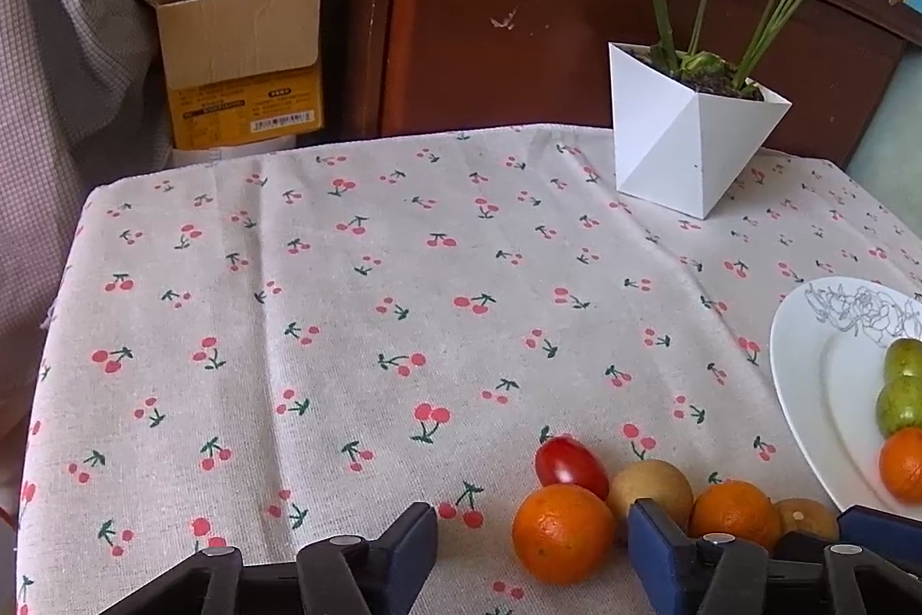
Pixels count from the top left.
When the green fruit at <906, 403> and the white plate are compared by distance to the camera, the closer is the green fruit.
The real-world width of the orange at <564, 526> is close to 28 mm.
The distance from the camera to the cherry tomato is 182 mm.
